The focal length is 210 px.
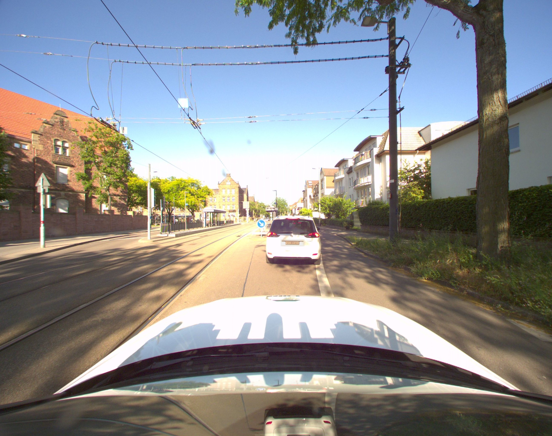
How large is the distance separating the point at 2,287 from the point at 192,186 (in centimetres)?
5760

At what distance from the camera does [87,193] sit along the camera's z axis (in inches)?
1319

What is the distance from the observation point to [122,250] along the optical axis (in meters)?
10.9

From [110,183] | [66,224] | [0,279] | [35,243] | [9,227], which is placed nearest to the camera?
[0,279]

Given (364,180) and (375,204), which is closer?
(375,204)

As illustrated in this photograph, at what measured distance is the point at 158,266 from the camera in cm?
692

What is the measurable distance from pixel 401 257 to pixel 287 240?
3.58 meters

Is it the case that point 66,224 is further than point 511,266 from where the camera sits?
Yes

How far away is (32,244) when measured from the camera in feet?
42.8

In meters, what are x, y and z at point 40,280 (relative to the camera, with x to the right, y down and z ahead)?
(-6.40, 1.68, 5.51)

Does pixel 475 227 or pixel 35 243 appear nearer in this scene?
pixel 475 227

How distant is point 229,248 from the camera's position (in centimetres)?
1076

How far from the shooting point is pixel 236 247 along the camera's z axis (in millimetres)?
10795

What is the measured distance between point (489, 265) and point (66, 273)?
1097cm

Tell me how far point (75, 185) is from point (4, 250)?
28626 millimetres

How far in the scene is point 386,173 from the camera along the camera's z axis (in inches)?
924

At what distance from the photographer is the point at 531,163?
10414 mm

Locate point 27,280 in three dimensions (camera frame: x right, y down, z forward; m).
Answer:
(-6.90, 1.72, 5.64)

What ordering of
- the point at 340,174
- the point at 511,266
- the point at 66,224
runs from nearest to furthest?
the point at 511,266 → the point at 66,224 → the point at 340,174

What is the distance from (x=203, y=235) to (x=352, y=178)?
2480cm

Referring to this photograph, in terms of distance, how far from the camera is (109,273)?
20.0 feet

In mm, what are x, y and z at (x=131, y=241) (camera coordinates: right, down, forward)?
(-10682, 1722, 14851)

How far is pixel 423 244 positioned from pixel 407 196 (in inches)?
520
